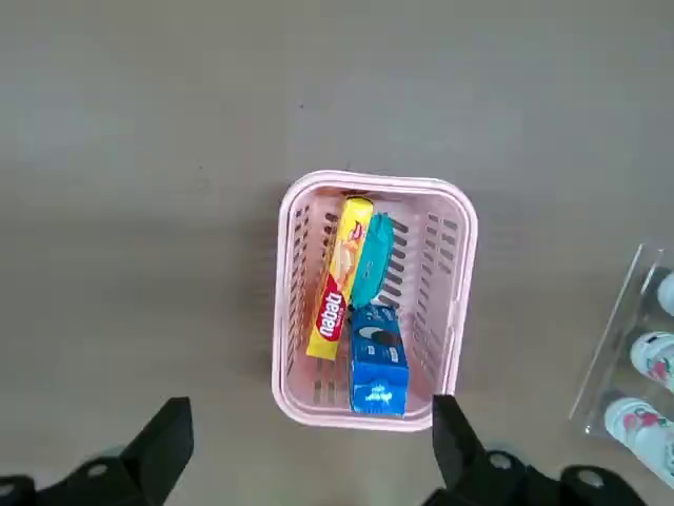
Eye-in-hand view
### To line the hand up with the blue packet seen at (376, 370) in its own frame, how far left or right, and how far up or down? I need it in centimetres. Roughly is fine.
5 centimetres to the right, then 9 centimetres down

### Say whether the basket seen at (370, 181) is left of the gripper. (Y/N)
N

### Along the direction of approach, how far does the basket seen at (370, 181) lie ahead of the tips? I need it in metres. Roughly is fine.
roughly 0.26 metres

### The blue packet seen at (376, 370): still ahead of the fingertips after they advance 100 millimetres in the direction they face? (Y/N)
Y

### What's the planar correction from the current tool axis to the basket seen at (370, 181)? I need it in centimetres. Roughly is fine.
4 centimetres to the right, then 10 centimetres up

